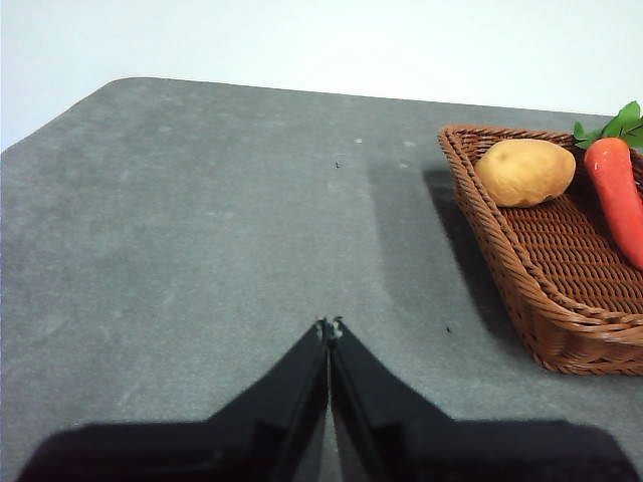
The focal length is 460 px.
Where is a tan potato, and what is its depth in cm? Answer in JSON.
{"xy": [523, 173], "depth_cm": 39.0}
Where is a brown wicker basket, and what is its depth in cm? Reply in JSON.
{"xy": [584, 326], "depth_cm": 22.3}
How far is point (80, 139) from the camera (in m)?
0.49
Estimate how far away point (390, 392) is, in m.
0.09
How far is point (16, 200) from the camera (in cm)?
38.1
